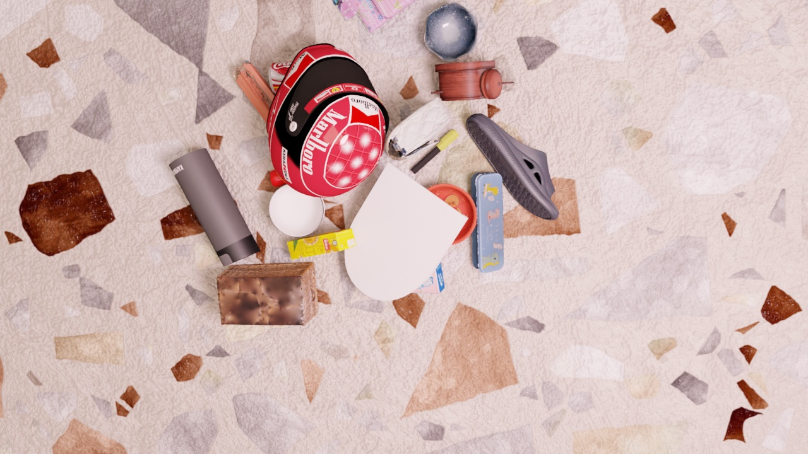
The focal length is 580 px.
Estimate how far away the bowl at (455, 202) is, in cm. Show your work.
Endpoints: (437, 183), (463, 240)
Real size ~ 12.9 cm
Apparent size = sqrt((463 - 437)**2 + (240 - 183)**2) = 63 px
Depth = focal length * real size / apparent size = 580 * 12.9 / 63 = 118.8 cm
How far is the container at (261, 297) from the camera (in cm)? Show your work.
Endpoints: (218, 296), (317, 293)
Real size ~ 20.7 cm
Apparent size = sqrt((317 - 218)**2 + (296 - 293)**2) = 99 px
Depth = focal length * real size / apparent size = 580 * 20.7 / 99 = 121.3 cm
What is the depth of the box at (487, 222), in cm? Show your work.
Endpoints: (486, 172), (489, 272)
Real size ~ 20.6 cm
Apparent size = sqrt((489 - 486)**2 + (272 - 172)**2) = 100 px
Depth = focal length * real size / apparent size = 580 * 20.6 / 100 = 119.5 cm
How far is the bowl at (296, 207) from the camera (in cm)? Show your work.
Endpoints: (269, 202), (320, 223)
Real size ~ 11.5 cm
Apparent size = sqrt((320 - 269)**2 + (223 - 202)**2) = 55 px
Depth = focal length * real size / apparent size = 580 * 11.5 / 55 = 121.3 cm
